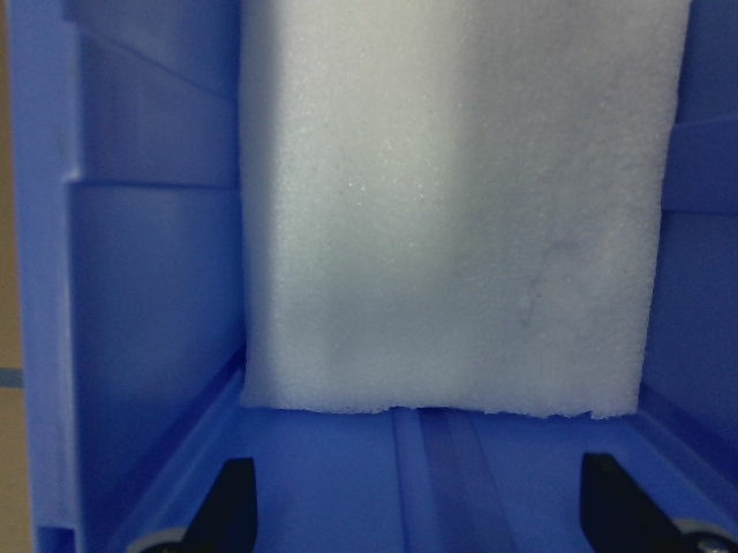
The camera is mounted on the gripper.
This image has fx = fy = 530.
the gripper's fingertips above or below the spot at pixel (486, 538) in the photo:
Above.
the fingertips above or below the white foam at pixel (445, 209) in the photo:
Below.
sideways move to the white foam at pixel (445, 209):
0.6 inches to the right.
